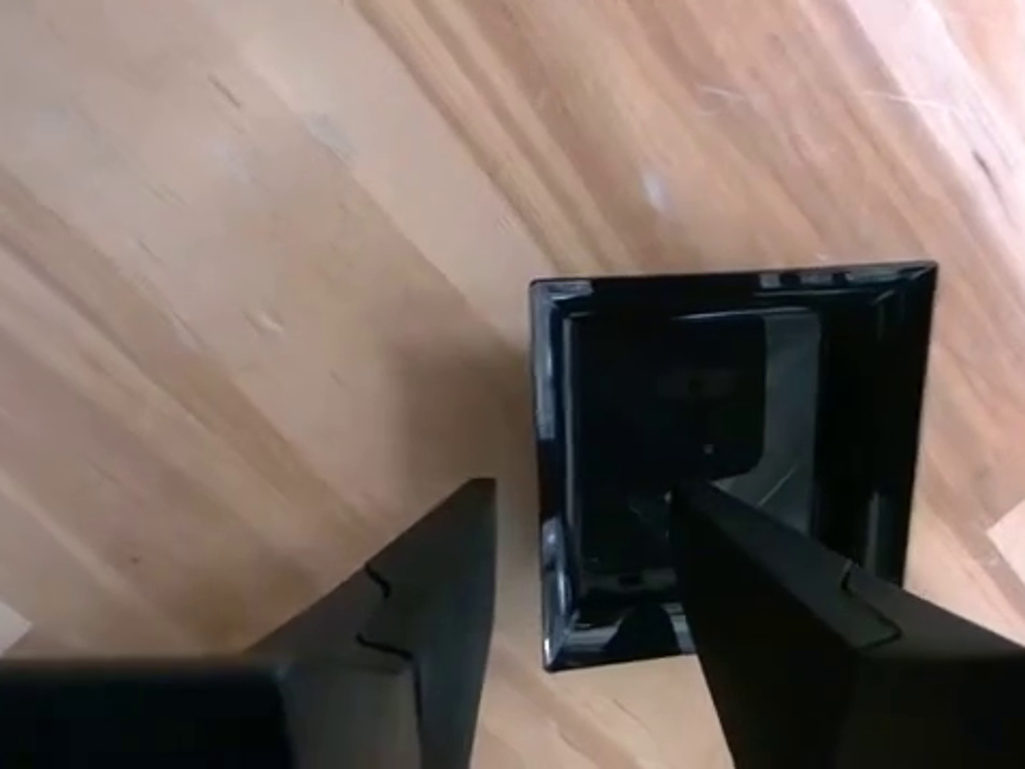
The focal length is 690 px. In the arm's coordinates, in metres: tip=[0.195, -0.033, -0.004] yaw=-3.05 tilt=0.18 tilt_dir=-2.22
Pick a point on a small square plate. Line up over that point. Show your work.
Small square plate: at (739, 436)
Going straight down, the gripper lands at: (589, 495)
Offset right in the picture ≈ 0.025 m
Offset up in the picture ≈ 0.009 m
Picture right, in the arm's axes = (cos(yaw), sin(yaw)) = (cos(-3.05), sin(-3.05)) = (-0.996, -0.091)
Picture up, in the arm's axes = (-sin(yaw), cos(yaw)) = (0.091, -0.996)
Move = offset right * picture right + offset up * picture up = 0.025 * (-0.996, -0.091) + 0.009 * (0.091, -0.996) = (-0.024, -0.011) m
New position = tip + move = (0.195, -0.033) + (-0.024, -0.011) = (0.171, -0.044) m
Distance to move = sqrt((-0.024)^2 + (-0.011)^2) = 0.026 m
Lined up already (within 0.02 m)? 0.026 >= 0.02, so no
